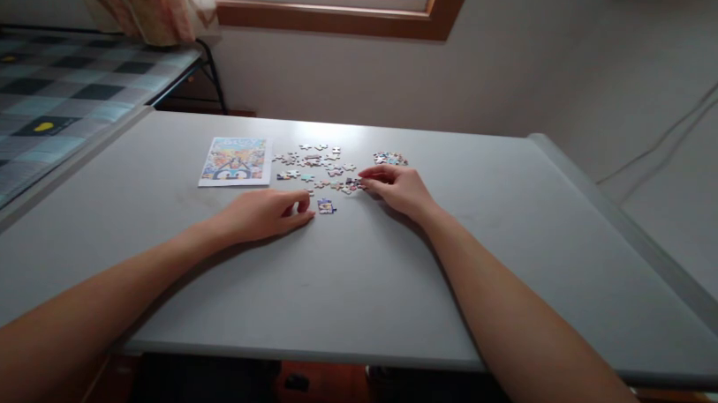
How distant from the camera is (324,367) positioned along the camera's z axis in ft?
2.671

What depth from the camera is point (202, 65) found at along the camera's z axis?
0.964m

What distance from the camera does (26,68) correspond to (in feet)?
2.268

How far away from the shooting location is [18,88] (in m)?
0.638

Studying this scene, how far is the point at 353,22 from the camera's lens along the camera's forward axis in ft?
3.144

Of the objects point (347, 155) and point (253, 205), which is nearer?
point (253, 205)

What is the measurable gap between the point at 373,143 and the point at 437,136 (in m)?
0.134

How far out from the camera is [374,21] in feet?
3.147

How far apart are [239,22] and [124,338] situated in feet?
4.179

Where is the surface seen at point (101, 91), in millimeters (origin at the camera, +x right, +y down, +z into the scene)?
(-741, -415, 673)

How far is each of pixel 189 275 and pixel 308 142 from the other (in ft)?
1.094

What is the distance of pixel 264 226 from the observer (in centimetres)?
32.0

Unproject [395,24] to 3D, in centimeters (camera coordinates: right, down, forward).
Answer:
(14.1, -88.7, 97.3)

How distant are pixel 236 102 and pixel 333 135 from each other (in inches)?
40.85

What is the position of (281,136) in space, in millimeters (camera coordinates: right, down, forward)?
(-146, -163, 495)

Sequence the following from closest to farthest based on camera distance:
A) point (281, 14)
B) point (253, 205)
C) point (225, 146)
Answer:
1. point (253, 205)
2. point (225, 146)
3. point (281, 14)

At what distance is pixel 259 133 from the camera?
1.620 feet

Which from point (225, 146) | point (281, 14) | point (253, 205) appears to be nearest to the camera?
point (253, 205)

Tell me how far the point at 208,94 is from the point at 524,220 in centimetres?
129.2

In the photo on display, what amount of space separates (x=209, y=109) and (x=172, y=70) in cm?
39.1

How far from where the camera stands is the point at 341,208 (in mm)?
401
